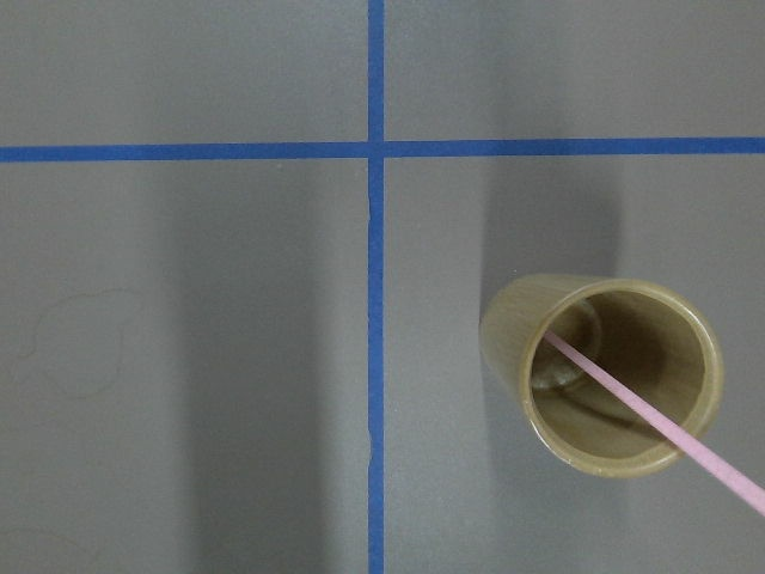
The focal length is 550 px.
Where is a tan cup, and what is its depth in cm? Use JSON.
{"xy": [636, 328], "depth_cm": 29.3}
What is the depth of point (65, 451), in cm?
37.1
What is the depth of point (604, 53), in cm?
34.2
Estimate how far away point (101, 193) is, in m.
0.360
